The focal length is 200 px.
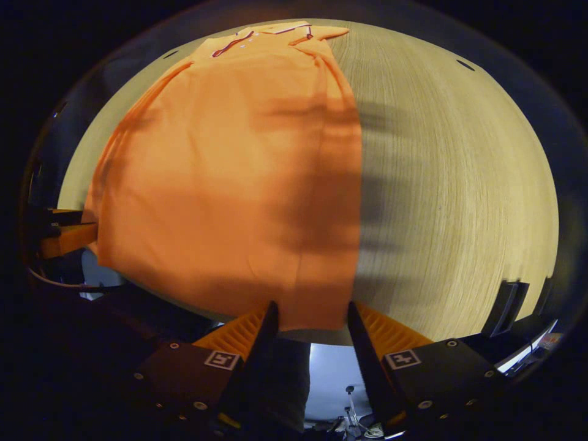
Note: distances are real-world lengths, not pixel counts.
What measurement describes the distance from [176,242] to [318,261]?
0.419ft

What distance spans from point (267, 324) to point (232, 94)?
24.5cm

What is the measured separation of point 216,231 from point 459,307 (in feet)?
0.756

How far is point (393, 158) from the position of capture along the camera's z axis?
13.8 centimetres

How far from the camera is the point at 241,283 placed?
146 millimetres

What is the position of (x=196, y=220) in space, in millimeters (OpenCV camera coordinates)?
(-85, 0, 155)

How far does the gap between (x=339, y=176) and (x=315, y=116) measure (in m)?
0.066

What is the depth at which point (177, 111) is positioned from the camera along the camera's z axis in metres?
0.172

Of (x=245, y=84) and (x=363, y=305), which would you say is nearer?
(x=363, y=305)

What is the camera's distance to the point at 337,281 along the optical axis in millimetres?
135

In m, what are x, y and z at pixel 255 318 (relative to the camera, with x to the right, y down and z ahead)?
(-0.028, 0.075, 0.117)

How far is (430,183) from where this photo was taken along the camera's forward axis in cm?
13.1

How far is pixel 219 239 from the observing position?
0.151 m

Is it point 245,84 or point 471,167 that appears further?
point 245,84

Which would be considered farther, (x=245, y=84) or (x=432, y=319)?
(x=245, y=84)

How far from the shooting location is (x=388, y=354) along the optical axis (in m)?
0.062

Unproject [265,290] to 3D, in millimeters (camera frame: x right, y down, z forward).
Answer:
(-23, 61, 143)

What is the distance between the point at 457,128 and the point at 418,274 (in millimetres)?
181

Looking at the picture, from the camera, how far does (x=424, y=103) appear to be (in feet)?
0.469

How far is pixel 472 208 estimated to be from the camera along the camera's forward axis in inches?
4.83

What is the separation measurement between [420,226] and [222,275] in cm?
16.4
